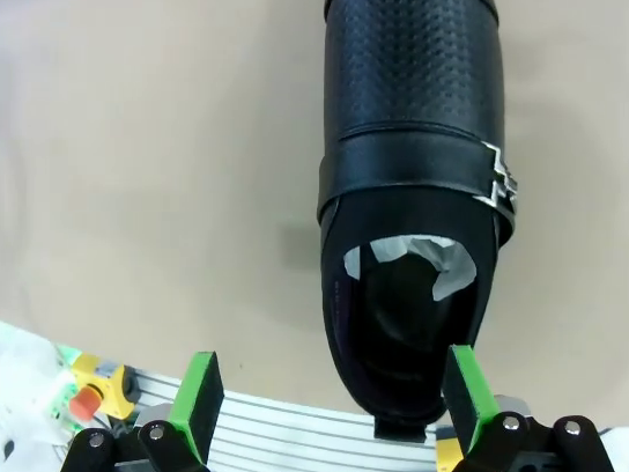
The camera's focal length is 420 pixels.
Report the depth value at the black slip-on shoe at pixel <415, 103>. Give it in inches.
5.7 inches
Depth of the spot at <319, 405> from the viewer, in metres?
0.302 metres
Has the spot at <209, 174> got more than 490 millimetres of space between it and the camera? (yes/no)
no
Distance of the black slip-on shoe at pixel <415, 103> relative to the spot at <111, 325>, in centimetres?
29.3 centimetres
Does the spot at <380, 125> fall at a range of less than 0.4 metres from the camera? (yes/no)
yes
